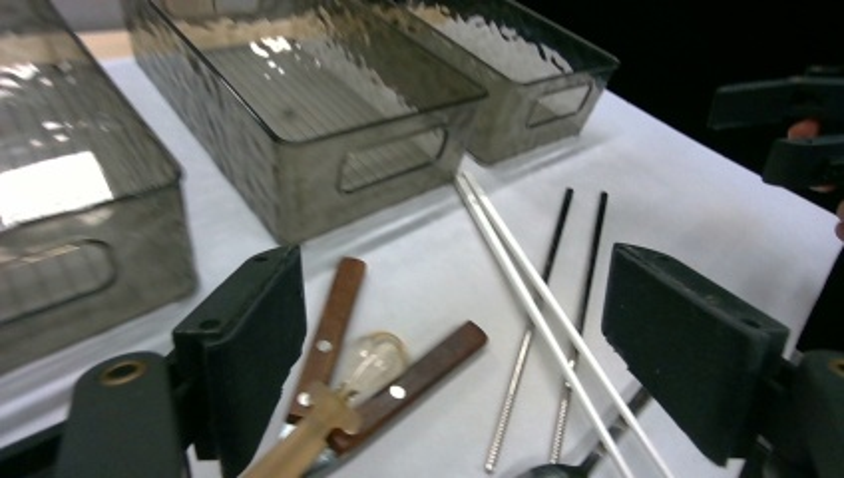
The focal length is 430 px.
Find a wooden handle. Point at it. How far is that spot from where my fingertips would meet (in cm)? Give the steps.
Where the fingertips would meet: pixel (460, 264), depth ≈ 11.2 cm
Wooden handle: pixel (464, 343), depth ≈ 22.7 cm
Forward = object depth - fingertip depth = 22.7 - 11.2 = 11.5 cm
Right of the fingertips ≈ 1.3 cm
Down from the fingertips ≈ 4.9 cm
Total distance = √(forward² + right² + down²) = √(11.5² + 1.3² + 4.9²) = 12.6 cm
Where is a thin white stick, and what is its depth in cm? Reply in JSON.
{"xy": [476, 196], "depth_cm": 33.0}
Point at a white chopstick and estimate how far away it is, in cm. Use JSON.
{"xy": [494, 230], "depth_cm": 31.6}
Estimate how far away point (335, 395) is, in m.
0.19
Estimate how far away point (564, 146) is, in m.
0.42
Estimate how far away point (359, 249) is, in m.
0.27
